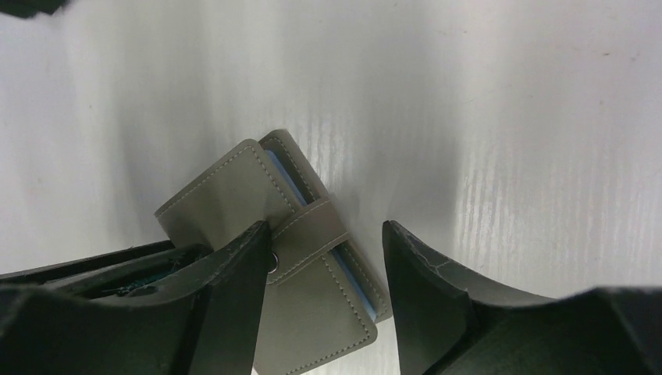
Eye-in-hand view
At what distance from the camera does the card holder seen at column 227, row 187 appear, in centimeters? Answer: 15.6 cm
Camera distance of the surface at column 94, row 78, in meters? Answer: 0.181 m
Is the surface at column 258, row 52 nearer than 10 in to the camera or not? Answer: Yes
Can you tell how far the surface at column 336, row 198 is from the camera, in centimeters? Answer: 16.0 cm
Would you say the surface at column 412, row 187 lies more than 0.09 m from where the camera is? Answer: Yes
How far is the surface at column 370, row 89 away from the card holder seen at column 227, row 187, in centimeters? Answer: 7.9 cm
